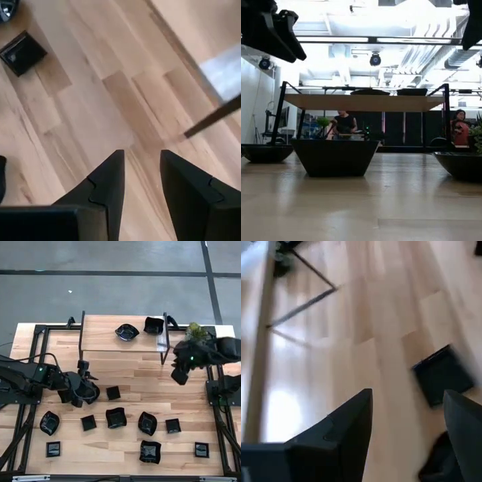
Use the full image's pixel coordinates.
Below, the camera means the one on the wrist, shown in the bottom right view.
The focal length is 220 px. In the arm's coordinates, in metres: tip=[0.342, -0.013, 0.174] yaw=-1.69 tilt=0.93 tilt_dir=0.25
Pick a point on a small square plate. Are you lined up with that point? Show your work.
Small square plate: at (441, 375)
Going straight down, the gripper lands at: (468, 445)
Offset right in the image ≈ -0.018 m
Offset up in the image ≈ 0.088 m
Image right, in the arm's axes = (cos(yaw), sin(yaw)) = (cos(-1.69), sin(-1.69)) = (-0.119, -0.993)
Image up, in the arm's axes = (-sin(yaw), cos(yaw)) = (0.993, -0.119)
Move = offset right × image right + offset up × image up = -0.018 × (-0.119, -0.993) + 0.088 × (0.993, -0.119) = (0.090, 0.007) m
Goal = tip + move = (0.342, -0.013) + (0.090, 0.007) = (0.432, -0.006) m
Distance to move = √(0.090² + 0.007²) = 0.090 m
Lined up (within 0.02 m)? 0.090 ≥ 0.02, so no
